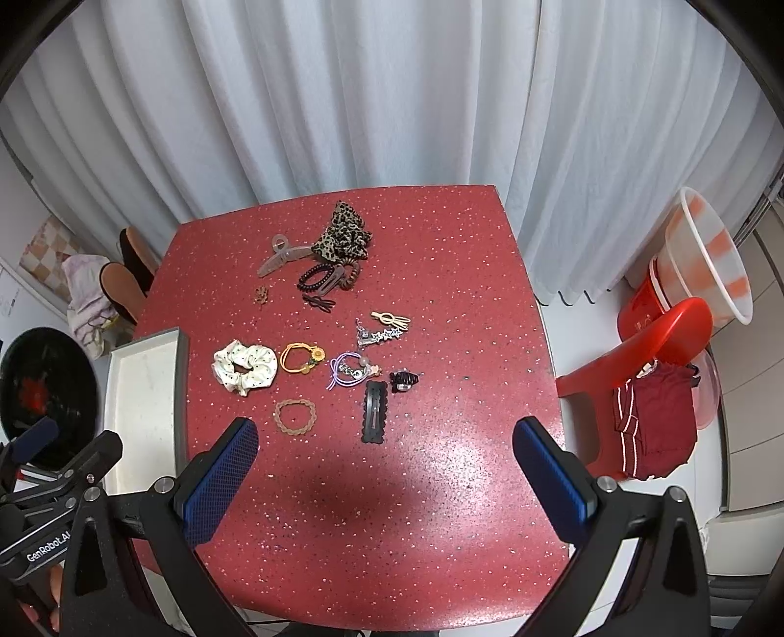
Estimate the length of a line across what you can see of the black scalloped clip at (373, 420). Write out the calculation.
Real span: about 7.9 cm
Opposite edges: (372, 442), (377, 381)
Span in the image = sqrt((377 - 372)^2 + (442 - 381)^2) = 61 px
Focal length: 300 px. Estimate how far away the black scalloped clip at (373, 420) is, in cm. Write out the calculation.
Distance = focal length * real span / span in the image = 300 * 7.9 / 61 = 38.9 cm
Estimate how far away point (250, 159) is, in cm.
56.1
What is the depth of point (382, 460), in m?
0.36
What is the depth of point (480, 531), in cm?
30.4
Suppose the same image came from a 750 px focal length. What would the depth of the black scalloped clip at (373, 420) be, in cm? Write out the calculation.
Distance = focal length * real span / span in the image = 750 * 7.9 / 61 = 97.1 cm
